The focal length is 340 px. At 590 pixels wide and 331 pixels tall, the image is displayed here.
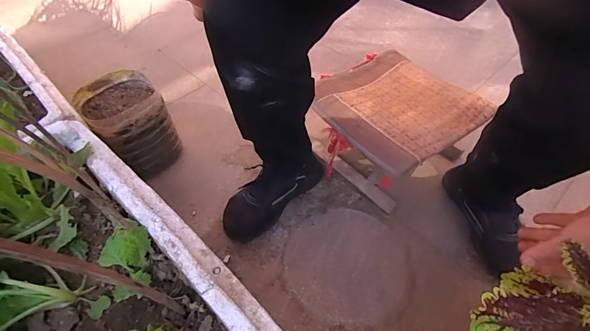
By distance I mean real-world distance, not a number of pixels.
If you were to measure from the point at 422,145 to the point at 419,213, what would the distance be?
0.169 meters

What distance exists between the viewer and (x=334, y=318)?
0.580m

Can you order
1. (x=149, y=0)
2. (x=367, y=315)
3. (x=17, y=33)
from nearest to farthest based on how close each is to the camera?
(x=367, y=315)
(x=17, y=33)
(x=149, y=0)

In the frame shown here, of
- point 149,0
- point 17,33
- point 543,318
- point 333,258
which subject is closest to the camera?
point 543,318

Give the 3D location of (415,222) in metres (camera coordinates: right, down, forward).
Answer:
(0.245, 0.116, 0.695)

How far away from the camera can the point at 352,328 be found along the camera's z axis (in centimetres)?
57.0

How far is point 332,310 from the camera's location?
1.934 feet

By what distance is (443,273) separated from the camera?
0.628 m

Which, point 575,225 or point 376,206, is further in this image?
point 376,206

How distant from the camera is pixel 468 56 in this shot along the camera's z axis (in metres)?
1.087

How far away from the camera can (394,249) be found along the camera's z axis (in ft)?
2.161

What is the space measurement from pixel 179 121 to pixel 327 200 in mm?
475

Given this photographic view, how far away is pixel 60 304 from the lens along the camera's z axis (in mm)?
316

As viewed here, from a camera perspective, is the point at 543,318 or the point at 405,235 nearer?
the point at 543,318

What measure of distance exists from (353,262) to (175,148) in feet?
1.598

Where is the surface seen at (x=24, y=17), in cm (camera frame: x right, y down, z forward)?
(-112.0, -61.2, 141.6)

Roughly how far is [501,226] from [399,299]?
0.744 feet

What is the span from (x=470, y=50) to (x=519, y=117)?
0.777 m

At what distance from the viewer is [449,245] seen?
2.169 feet

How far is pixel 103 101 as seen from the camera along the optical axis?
748mm

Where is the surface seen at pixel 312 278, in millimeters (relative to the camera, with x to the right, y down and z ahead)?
(33, 208, 626)

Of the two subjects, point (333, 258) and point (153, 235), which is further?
point (333, 258)

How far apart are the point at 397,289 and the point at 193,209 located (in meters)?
0.444
